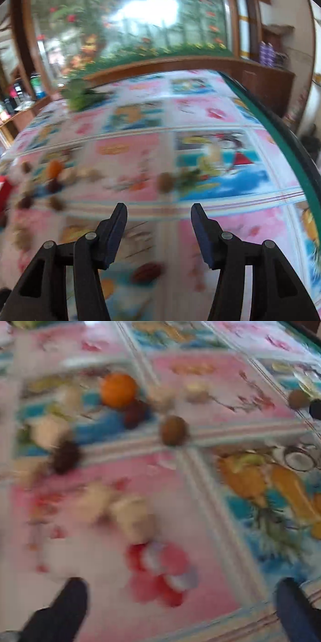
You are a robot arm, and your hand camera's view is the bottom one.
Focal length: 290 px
**Question:** Width of the round brown fruit seen at (173, 430) please. Give it in centimetres. Just the number.
**Answer:** 2.2

**Question:** i need the depth for the orange seen at (118, 390)
Give it in centimetres. Just the number.
**Answer:** 21.5

**Question:** What's the distance from my viewpoint to the table seen at (230, 619)? Give it in centimetres. Just the number.
**Answer:** 14.5

